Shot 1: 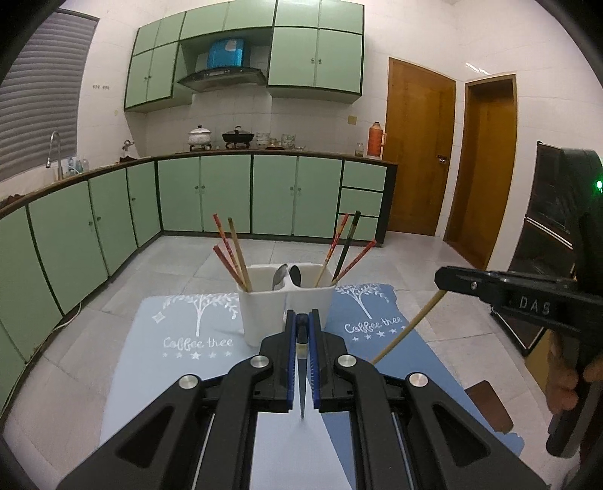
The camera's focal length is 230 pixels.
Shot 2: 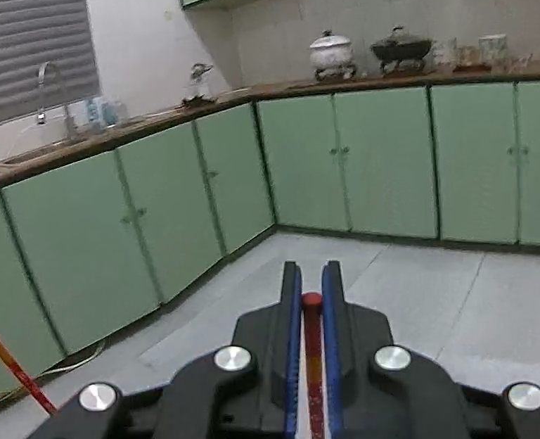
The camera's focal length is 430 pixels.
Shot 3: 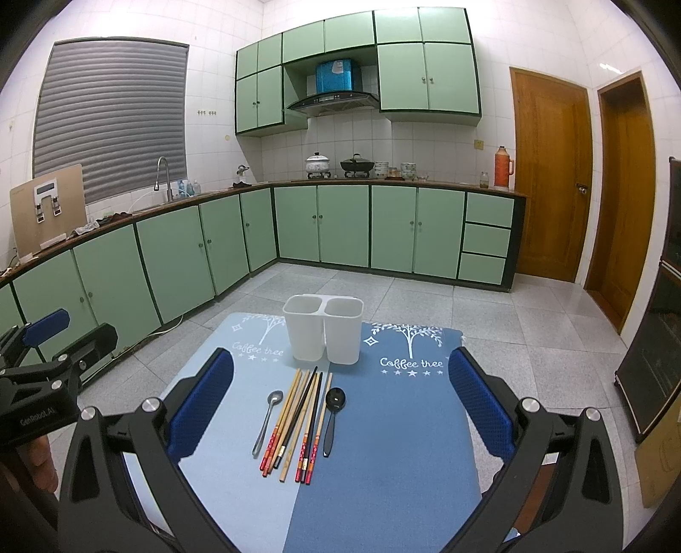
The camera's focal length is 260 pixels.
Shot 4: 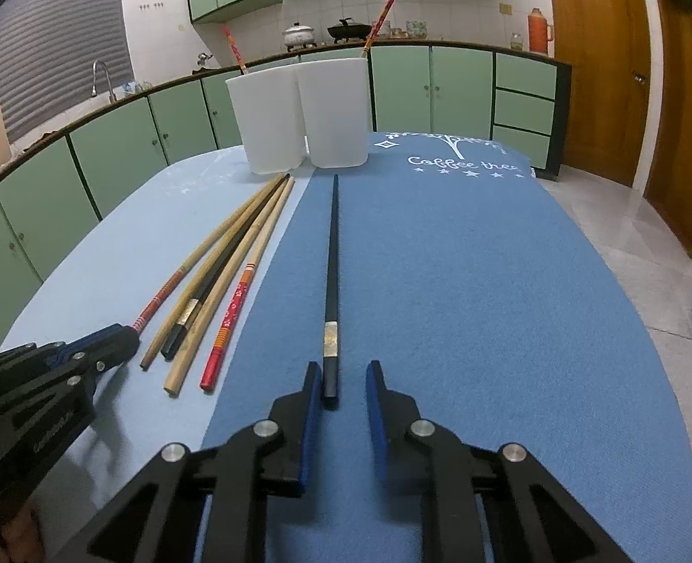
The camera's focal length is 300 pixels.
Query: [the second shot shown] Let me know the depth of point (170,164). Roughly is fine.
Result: 182 cm
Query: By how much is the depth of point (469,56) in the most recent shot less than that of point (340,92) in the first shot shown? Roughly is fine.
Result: 31 cm
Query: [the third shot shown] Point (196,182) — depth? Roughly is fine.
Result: 200 cm
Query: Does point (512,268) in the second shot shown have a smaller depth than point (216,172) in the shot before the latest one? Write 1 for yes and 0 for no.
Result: 1
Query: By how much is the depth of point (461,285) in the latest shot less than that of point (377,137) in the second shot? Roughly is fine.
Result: 171 cm
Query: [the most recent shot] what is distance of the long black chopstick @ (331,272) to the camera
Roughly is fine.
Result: 18 cm
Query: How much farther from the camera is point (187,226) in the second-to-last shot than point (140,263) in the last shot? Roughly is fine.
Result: 127 cm
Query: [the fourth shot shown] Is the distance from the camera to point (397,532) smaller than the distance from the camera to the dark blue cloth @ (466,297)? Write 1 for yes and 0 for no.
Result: 1
